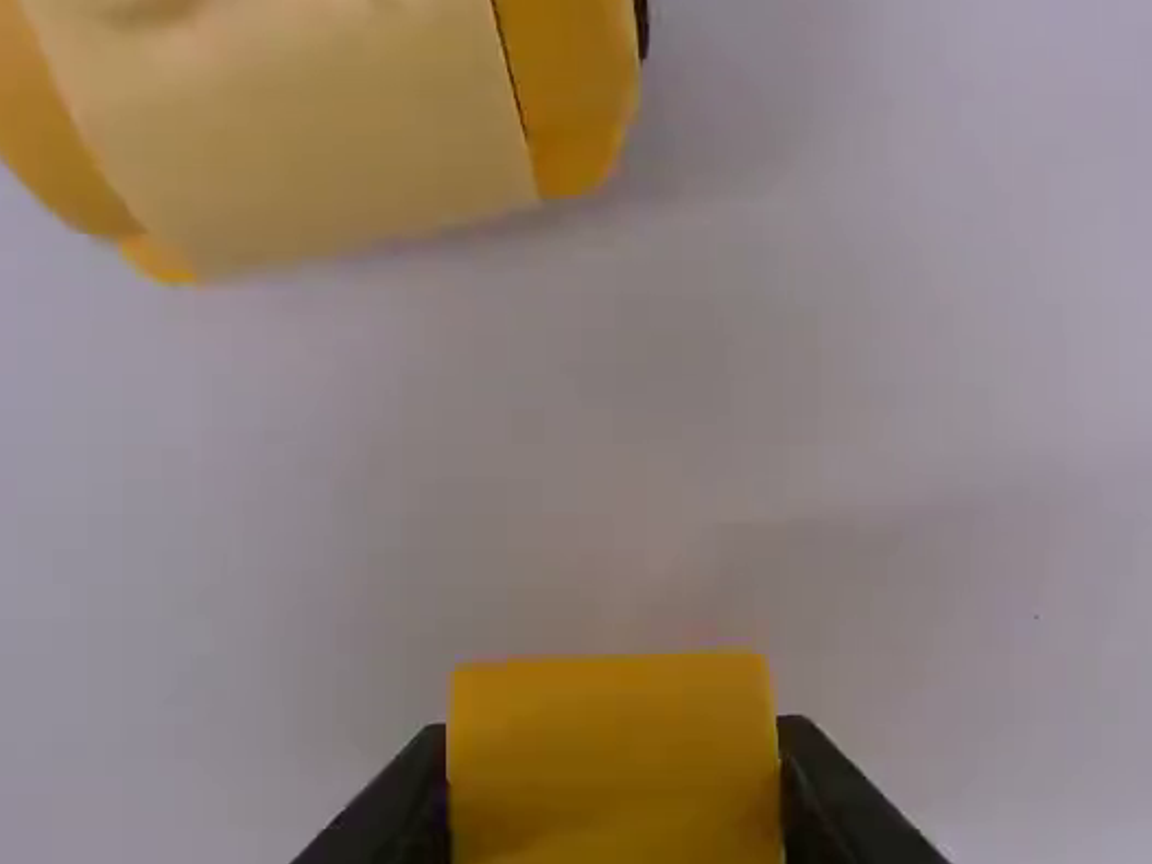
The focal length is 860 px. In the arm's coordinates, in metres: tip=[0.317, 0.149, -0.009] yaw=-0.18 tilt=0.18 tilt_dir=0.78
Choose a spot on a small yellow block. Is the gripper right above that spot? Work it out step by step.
Small yellow block: pixel (613, 775)
Where the gripper would land: (621, 768)
Offset right in the picture ≈ -0.002 m
Offset up in the picture ≈ 0.008 m
Picture right, in the arm's axes = (cos(yaw), sin(yaw)) = (cos(-0.18), sin(-0.18)) = (0.984, -0.179)
Picture up, in the arm's axes = (-sin(yaw), cos(yaw)) = (0.179, 0.984)
Move = offset right × picture right + offset up × picture up = -0.002 × (0.984, -0.179) + 0.008 × (0.179, 0.984) = (-0.001, 0.008) m
New position = tip + move = (0.317, 0.149) + (-0.001, 0.008) = (0.316, 0.157) m
Distance to move = √((-0.001)² + 0.008²) = 0.008 m
Lined up (within 0.02 m)? 0.008 < 0.02, so yes
